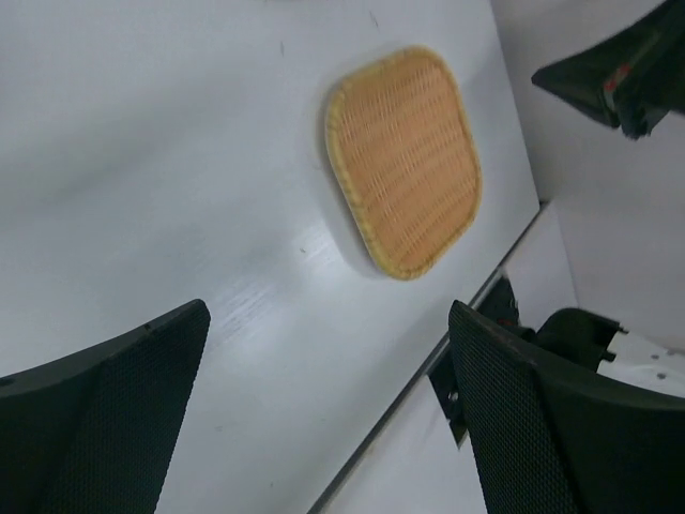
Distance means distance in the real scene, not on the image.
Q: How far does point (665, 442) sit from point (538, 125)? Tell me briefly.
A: Straight line: 65.4 centimetres.
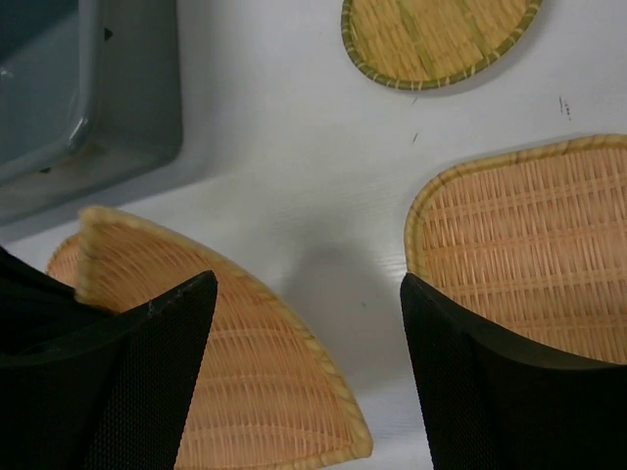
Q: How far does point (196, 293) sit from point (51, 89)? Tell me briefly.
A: Straight line: 68.4 centimetres.
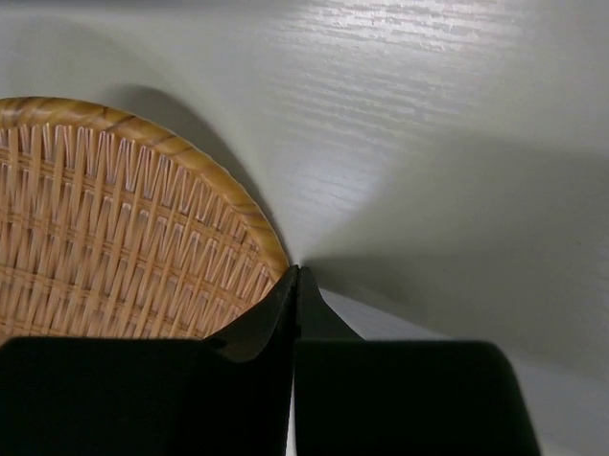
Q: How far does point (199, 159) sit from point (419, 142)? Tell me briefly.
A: Straight line: 7.7 centimetres.
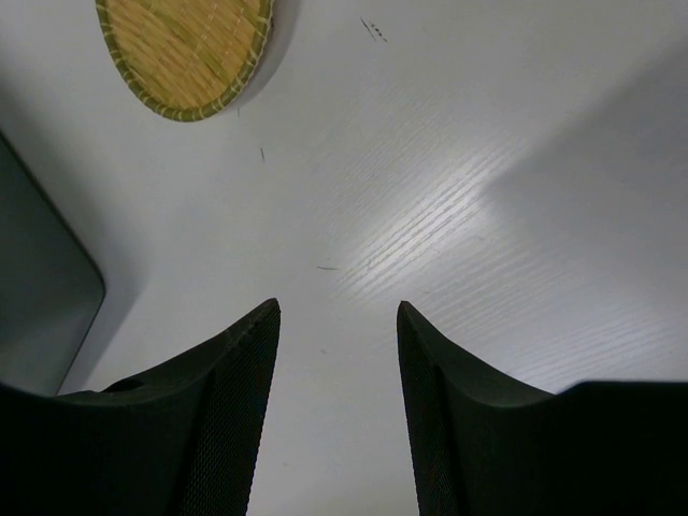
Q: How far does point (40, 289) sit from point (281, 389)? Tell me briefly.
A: Straight line: 26.6 centimetres.
